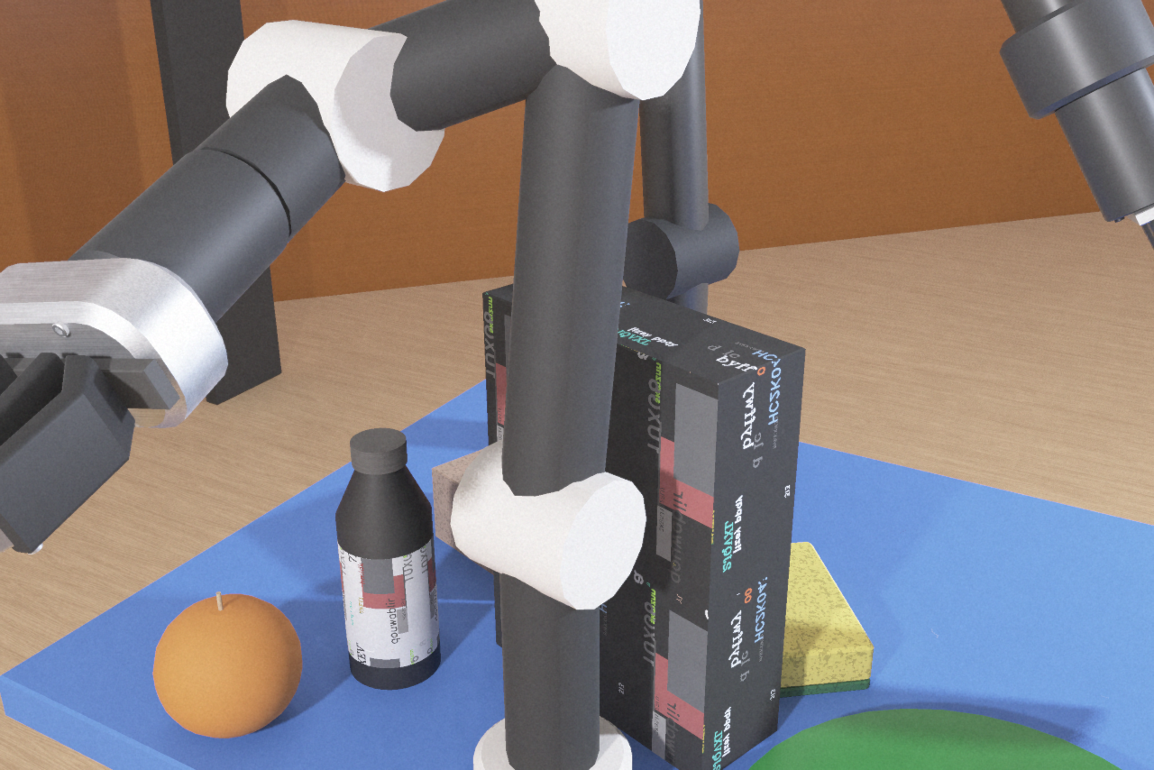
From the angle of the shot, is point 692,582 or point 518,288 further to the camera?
point 692,582

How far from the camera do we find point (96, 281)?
0.36m

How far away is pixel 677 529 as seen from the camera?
579 mm

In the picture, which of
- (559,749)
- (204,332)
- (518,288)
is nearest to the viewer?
(204,332)

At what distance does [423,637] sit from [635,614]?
13.6 cm

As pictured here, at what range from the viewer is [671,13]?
0.47 meters

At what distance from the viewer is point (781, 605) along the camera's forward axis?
62.2 cm

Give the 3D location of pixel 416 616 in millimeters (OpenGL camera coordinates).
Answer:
(-89, -128, -680)

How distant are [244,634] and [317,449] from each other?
2.13 m

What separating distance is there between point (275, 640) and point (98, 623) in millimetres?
178

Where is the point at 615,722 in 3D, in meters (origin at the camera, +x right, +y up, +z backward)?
(0.021, -0.181, -0.662)

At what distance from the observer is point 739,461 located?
1.836 feet

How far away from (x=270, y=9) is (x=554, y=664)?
3.07 m

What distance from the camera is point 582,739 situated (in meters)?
0.57

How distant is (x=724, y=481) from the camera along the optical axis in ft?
1.82

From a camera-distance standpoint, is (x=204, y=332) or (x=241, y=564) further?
(x=241, y=564)

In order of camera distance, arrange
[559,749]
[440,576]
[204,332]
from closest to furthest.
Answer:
[204,332] → [559,749] → [440,576]

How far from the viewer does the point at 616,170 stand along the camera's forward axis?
18.88 inches

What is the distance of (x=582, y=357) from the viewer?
49.8cm

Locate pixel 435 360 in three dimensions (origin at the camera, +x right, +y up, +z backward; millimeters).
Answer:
(-365, 64, -3188)

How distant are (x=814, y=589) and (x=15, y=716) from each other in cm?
47.2

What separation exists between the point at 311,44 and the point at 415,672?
37.2 centimetres

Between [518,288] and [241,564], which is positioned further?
[241,564]
